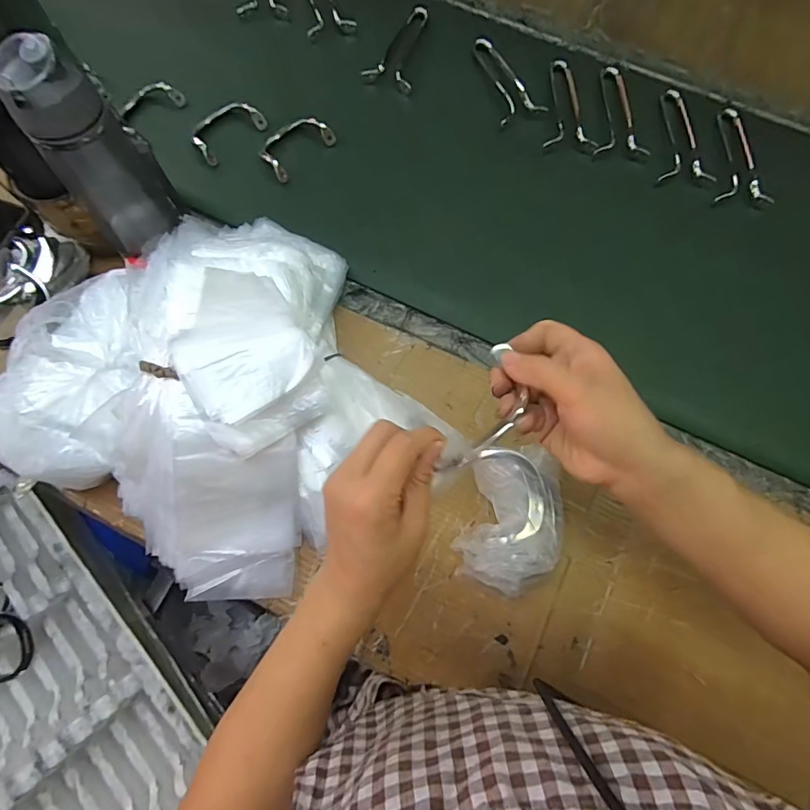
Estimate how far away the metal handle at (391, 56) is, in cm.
67.8
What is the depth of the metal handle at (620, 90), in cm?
65.1
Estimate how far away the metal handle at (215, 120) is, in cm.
61.5
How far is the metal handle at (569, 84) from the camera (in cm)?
64.8
